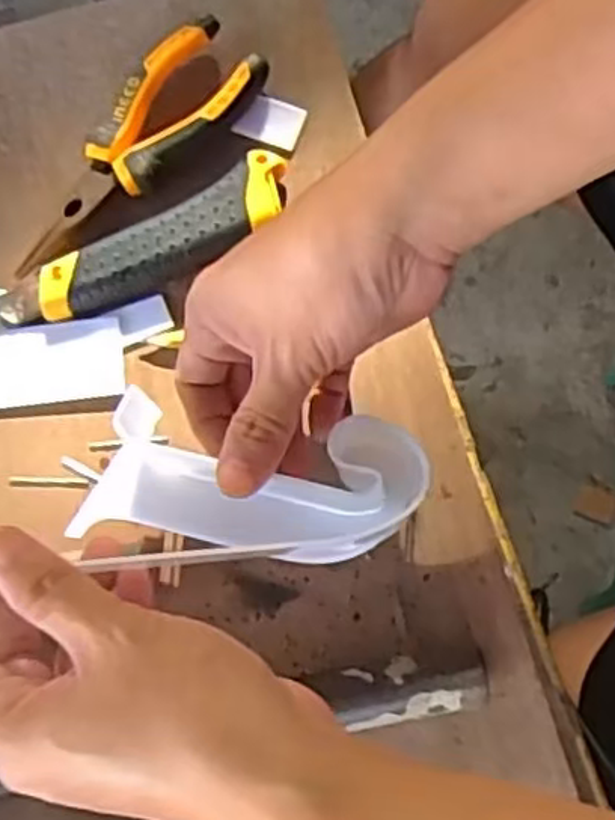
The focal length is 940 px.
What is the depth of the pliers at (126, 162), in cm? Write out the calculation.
Edges: (28, 273), (246, 56)
Actual size parallel to the image plane ≈ 15.4 cm
Size in the image = √((246 − 28)² + (273 − 56)²) = 308 px
Distance = focal length × actual size ÷ size in the image = 940 × 15.4 ÷ 308 = 47.0 cm
